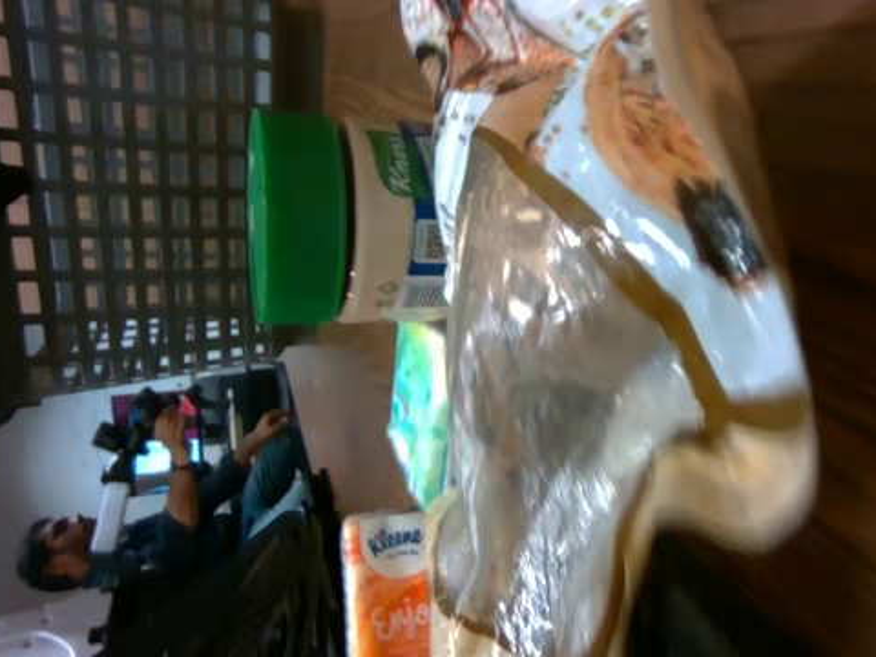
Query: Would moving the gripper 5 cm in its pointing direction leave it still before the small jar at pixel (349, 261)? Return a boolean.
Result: True
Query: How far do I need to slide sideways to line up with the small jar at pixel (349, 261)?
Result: Something like 4 cm to the left.
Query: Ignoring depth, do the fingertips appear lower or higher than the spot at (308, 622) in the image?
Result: The fingertips are higher in the image.
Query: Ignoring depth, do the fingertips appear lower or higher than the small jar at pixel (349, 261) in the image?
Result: The fingertips are lower in the image.
